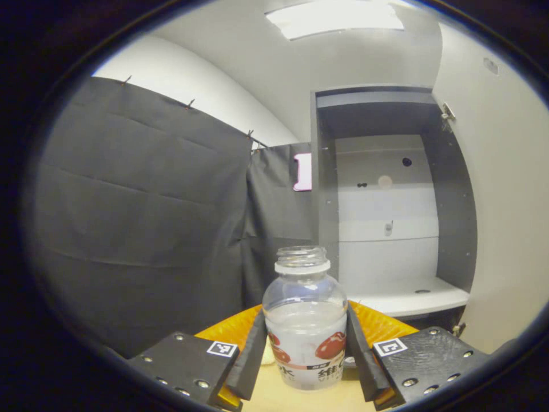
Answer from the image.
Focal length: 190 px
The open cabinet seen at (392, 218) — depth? 20.4 inches
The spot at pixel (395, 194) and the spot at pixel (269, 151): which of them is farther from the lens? the spot at pixel (269, 151)
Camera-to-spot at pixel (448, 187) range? 13.6 inches
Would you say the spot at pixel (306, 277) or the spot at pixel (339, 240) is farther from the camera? the spot at pixel (339, 240)
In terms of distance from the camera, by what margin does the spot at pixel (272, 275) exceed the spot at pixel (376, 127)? 18.3 inches
